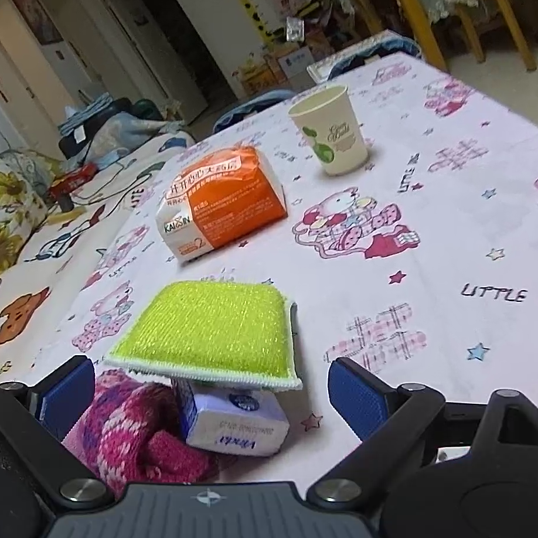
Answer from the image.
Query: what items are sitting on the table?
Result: green sponge, small box, pink knit cloth, orange and white package, paper cup
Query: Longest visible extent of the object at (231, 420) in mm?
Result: 49
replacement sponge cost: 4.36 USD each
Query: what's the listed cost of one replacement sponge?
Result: One replacement sponge is listed at 4.36 USD.
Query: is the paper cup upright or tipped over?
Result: upright
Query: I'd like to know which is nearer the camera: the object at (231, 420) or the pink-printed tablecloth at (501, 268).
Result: object at (231, 420)
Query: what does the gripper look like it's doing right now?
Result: reaching toward the items in front of it
